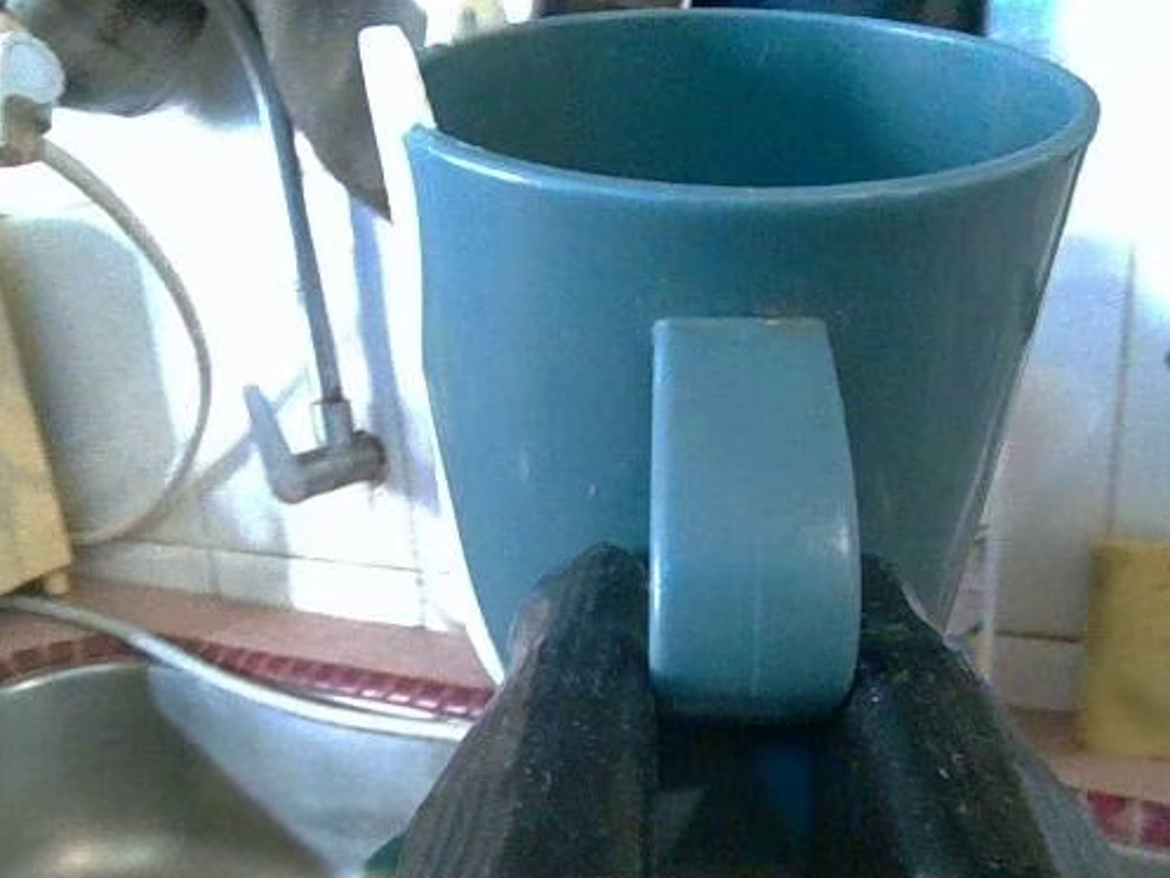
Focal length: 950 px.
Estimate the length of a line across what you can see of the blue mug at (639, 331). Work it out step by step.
Actual size ≈ 6.9 cm
Opposite edges: (422, 283), (1003, 414)
Apparent size = sqrt((1003 - 422)^2 + (414 - 283)^2) = 596 px
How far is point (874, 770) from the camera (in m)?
0.07
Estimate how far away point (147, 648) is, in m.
0.60
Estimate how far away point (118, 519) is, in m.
0.70
